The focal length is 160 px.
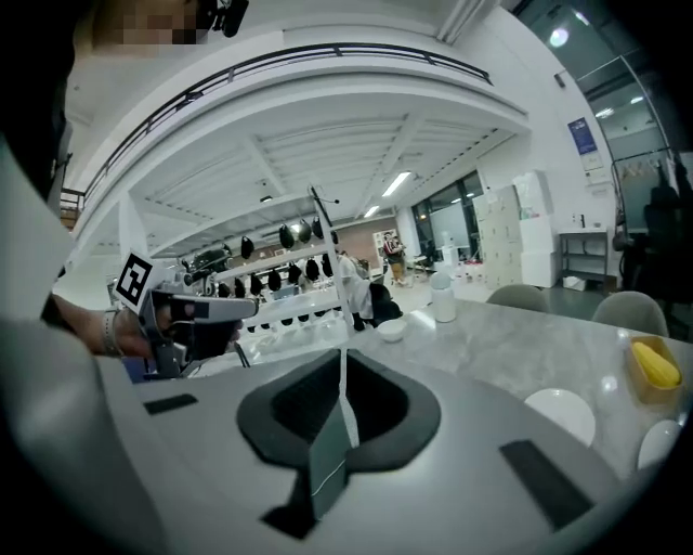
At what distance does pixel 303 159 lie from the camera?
2280 mm

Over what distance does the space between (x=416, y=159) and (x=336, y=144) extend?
191.3cm

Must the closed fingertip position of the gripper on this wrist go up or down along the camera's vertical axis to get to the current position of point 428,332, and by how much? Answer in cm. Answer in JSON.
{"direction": "down", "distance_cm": 17.3}

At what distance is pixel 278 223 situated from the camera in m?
1.733

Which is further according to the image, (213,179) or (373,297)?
(213,179)

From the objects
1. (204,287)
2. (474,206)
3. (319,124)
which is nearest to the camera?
(204,287)

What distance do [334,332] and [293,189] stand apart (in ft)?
9.736

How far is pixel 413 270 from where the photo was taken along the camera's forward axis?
4797 millimetres

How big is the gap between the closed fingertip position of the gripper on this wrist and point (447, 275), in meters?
0.614

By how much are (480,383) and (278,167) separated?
10.141 ft

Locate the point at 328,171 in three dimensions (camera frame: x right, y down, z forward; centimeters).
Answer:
(-30.6, -192.3, 286.7)

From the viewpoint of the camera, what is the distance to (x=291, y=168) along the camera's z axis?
2.422m

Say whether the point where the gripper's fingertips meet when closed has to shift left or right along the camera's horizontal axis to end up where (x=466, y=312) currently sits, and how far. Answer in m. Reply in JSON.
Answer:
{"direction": "right", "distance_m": 0.514}

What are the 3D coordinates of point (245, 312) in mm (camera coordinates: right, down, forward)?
(-124, 52, 184)

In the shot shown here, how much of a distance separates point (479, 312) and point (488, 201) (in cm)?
315.2

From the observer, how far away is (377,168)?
10.254 feet

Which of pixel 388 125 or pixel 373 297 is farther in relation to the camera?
pixel 388 125

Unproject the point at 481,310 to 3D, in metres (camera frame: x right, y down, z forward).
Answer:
(0.563, 0.161, 0.550)

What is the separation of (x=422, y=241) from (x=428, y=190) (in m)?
1.542

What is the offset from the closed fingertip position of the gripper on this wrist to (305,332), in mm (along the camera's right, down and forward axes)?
(-409, 600, 1569)

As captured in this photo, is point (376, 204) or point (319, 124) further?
point (376, 204)

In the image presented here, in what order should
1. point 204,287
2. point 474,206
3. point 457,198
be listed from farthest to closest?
point 457,198
point 474,206
point 204,287

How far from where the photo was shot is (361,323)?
1321 millimetres

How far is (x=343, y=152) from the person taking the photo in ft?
7.711

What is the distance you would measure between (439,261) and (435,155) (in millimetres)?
2962

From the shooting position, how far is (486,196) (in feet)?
7.678

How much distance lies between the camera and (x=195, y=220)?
2.641 m
